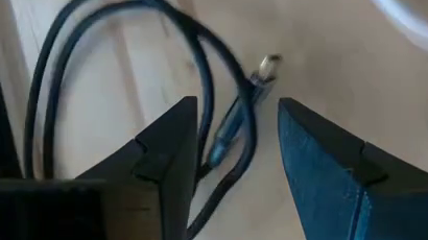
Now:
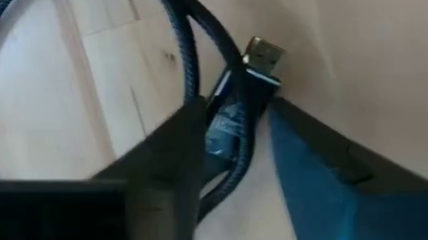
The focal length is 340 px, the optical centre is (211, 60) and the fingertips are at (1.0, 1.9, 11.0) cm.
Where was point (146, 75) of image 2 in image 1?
[173, 79]
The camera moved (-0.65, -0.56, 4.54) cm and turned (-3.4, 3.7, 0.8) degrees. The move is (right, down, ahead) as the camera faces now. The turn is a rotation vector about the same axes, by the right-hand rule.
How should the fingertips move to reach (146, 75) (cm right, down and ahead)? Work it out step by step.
In image 1: (173, 79)
Lens distortion: small
Corrected for the turn = (173, 79) rotated by (3.4, -3.7, -0.8) degrees = (151, 60)
Disparity in y = 60 − 75 = -15 px
Pixels from centre = 60 − 60 = 0 px
Depth = (focal length × move down − pixels from centre × move ahead) ÷ disparity = (340 × (-0.56) − 0 × 4.54) ÷ (-15) = (-190.4 − 0) ÷ (-15) = -190.4 ÷ (-15) = 12.7 cm
Right of the camera = (x − centre x) × depth ÷ focal length = (146 − 211) × 12.7 ÷ 340 = -2.4 cm
Down from the camera = (y − centre y) × depth ÷ focal length = (75 − 60) × 12.7 ÷ 340 = 0.6 cm
From the fingertips = (right, down, depth) − fingertips = (-2.4, 0.6, 12.7) − (1.0, 1.9, 11.0) = (-3.4, -1.3, 1.7) cm
Between the fingers? no
